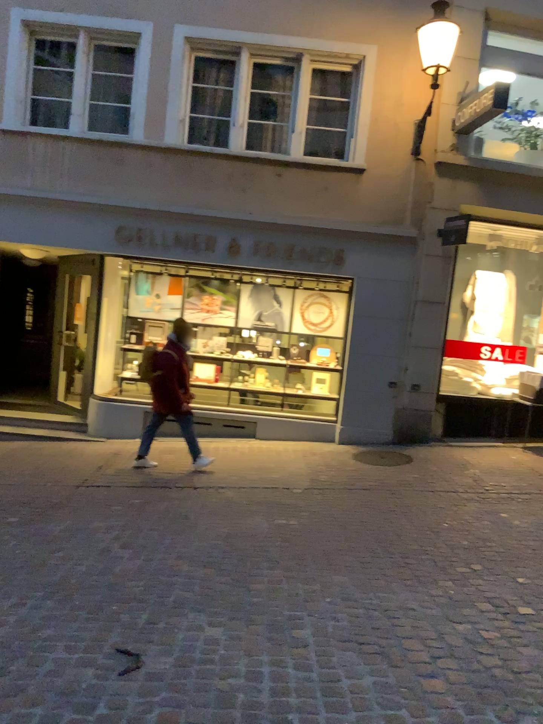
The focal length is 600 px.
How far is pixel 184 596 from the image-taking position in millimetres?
3299

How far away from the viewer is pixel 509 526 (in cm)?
478

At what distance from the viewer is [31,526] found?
14.9 ft

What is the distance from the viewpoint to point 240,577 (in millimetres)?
3629

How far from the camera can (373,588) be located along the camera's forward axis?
11.5ft

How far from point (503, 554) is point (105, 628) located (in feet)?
8.82

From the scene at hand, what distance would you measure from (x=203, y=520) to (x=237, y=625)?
6.09 feet

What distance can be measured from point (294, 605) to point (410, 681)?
33.2 inches

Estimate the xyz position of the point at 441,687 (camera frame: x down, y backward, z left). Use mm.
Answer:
(1375, -2484, -705)

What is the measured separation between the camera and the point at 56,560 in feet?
12.5

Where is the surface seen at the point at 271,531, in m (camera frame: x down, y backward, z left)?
(1.34, -4.55, -0.01)

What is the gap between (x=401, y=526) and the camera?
15.5 feet

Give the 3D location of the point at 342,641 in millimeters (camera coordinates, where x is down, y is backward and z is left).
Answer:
(1356, -2834, -338)

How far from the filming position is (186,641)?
2.79m

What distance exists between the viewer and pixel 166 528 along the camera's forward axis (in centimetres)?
452
